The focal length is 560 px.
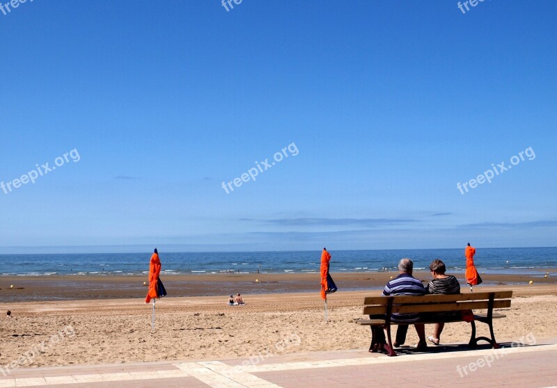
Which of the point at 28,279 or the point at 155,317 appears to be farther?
the point at 28,279

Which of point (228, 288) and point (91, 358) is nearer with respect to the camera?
point (91, 358)

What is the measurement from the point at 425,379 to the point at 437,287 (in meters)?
2.65

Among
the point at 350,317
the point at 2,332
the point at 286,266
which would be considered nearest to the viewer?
the point at 2,332

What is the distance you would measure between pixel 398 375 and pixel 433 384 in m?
0.57

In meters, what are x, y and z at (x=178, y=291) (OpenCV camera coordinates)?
(-5.58, 5.46, 31.38)

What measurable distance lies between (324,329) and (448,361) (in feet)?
16.6

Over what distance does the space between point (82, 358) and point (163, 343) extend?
6.29ft

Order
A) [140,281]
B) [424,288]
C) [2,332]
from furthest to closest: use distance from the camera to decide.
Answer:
[140,281]
[2,332]
[424,288]

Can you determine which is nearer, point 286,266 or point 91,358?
point 91,358

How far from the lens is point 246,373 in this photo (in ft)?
21.9

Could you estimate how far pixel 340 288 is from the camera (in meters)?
32.9

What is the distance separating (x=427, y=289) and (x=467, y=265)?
410 inches

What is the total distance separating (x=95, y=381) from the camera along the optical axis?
243 inches

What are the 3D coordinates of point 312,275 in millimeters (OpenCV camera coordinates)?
(3021, 7318, 50281)

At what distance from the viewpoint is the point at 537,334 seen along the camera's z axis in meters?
10.6

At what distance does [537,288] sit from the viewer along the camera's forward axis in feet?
97.8

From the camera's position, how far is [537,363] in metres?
7.08

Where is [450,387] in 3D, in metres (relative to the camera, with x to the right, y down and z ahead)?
(1.80, 2.03, 5.88)

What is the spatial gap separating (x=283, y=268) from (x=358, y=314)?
53385mm

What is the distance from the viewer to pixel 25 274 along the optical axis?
5484cm

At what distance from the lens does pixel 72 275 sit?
52.4 metres

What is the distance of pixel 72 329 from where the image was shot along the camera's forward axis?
12.6 metres
